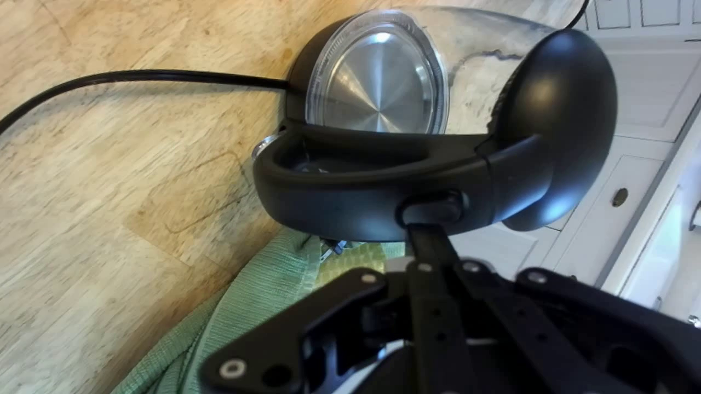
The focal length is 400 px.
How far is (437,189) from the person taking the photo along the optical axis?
0.595ft

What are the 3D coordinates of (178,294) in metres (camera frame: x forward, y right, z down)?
(0.328, -0.142, 0.077)

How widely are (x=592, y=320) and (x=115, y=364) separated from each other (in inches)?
13.17

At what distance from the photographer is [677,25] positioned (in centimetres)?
160.6

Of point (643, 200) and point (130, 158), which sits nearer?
point (130, 158)

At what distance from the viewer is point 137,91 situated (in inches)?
10.60

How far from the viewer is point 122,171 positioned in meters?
0.277

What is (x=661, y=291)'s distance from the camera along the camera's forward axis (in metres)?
1.480

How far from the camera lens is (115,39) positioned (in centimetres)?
25.4

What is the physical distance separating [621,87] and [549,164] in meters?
1.793

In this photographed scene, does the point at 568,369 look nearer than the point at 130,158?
Yes

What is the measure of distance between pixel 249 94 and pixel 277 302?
0.548 ft

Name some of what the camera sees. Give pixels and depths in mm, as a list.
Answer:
- button [437, 208]: 180 mm

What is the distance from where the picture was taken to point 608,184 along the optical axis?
1.417 m

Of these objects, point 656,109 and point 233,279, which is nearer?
point 233,279

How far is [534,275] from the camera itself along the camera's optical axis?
0.120 m

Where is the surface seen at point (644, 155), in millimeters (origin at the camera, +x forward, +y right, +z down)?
(1408, 1021, -155)

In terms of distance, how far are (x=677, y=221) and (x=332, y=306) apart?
68.83 inches
